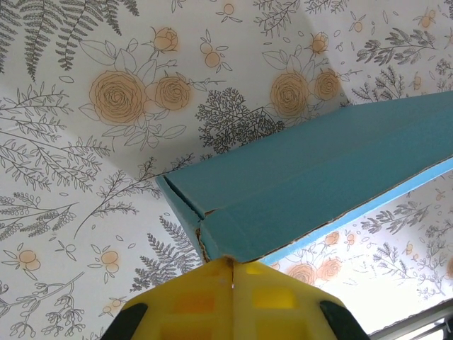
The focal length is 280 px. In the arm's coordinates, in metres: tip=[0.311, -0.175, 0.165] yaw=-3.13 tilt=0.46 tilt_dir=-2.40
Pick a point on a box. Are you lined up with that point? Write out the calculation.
Box: pixel (252, 203)
Where the gripper would land: (221, 254)
Error right in the picture ≈ 0.018 m
Error up in the picture ≈ 0.016 m
Picture right, in the arm's axes = (cos(yaw), sin(yaw)) = (cos(-3.13), sin(-3.13)) = (-1.000, -0.012)
Picture up, in the arm's axes = (-sin(yaw), cos(yaw)) = (0.012, -1.000)
Move = error right · picture right + error up · picture up = 0.018 · (-1.000, -0.012) + 0.016 · (0.012, -1.000) = (-0.018, -0.016) m
Goal = tip + move = (0.311, -0.175) + (-0.018, -0.016) = (0.293, -0.191) m
Distance to move = √((-0.018)² + (-0.016)²) = 0.024 m
Lined up (within 0.02 m)? 0.024 ≥ 0.02, so no
